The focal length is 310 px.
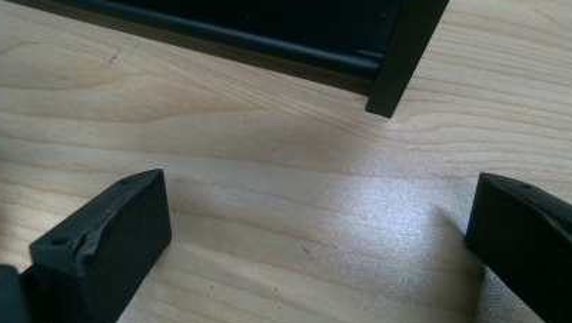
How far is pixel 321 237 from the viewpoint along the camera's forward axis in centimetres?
11.8

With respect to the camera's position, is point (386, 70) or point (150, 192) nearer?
point (150, 192)

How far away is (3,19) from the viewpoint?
16.8 centimetres

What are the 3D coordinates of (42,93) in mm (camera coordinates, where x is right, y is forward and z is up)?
(-116, 147, 32)

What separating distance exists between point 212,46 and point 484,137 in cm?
13.3

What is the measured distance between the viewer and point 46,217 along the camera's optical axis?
12.4 centimetres

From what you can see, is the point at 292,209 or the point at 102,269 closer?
the point at 102,269

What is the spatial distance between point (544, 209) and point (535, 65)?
11.5 centimetres

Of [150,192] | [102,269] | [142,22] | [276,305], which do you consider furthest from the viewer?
[142,22]

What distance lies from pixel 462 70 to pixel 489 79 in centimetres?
1.3

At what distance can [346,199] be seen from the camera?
0.123 m

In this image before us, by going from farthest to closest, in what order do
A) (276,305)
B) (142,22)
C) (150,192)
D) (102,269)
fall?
(142,22)
(276,305)
(150,192)
(102,269)

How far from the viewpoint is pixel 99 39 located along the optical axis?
160 millimetres

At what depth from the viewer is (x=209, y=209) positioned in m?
0.123

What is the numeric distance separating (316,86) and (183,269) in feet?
0.313

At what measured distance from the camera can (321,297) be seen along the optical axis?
11.0cm

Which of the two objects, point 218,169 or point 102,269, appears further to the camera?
point 218,169

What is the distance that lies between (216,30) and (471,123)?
0.118 meters

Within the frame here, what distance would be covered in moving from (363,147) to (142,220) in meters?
0.090

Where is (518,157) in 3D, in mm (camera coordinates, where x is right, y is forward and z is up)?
(97, 127, 1)

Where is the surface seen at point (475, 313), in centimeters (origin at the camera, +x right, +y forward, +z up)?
(6.6, 10.7, -5.3)

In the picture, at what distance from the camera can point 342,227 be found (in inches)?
4.69

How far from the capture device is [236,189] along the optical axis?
12.6cm
